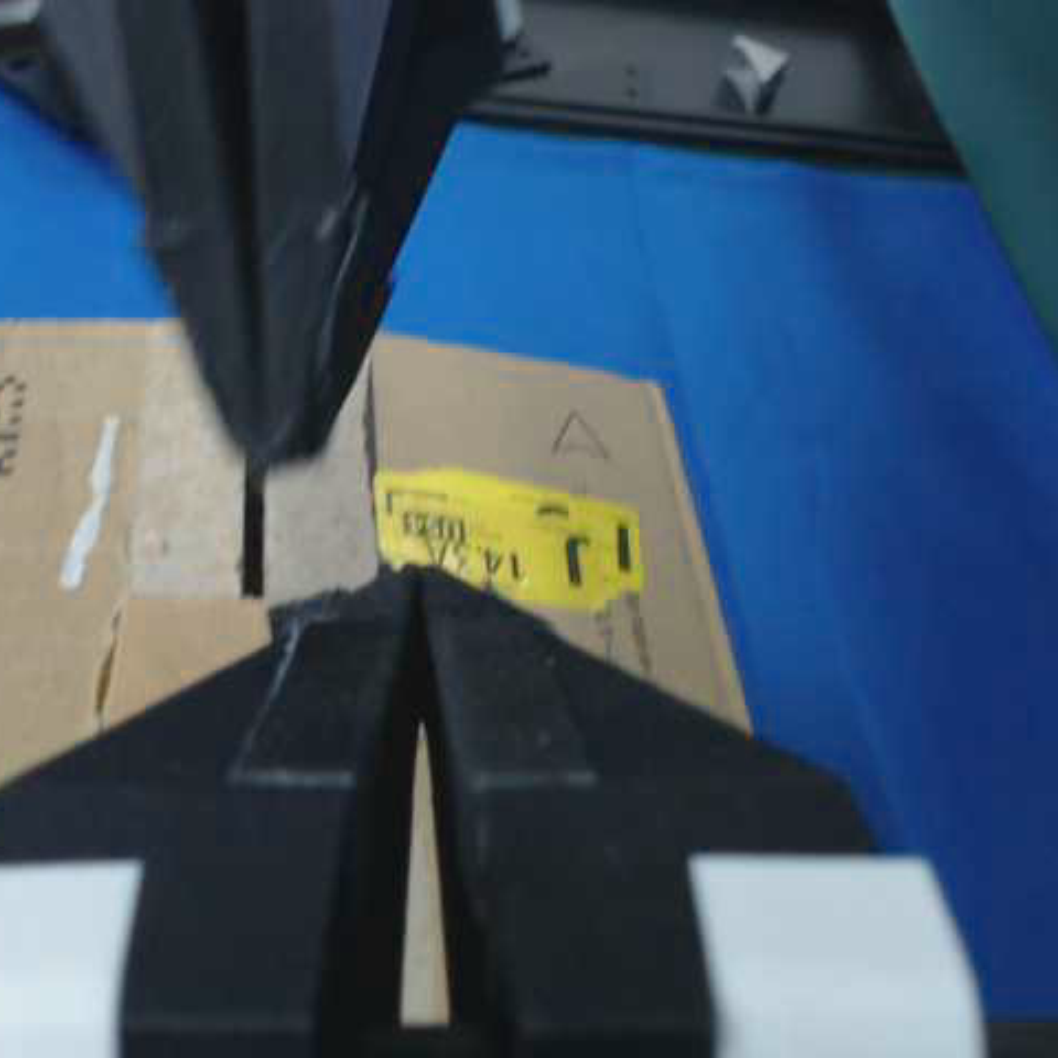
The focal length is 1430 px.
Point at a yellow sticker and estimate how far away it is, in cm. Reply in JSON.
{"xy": [523, 541], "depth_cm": 31.7}
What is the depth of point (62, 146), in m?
0.576
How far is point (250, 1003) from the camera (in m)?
0.075
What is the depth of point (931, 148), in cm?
66.7
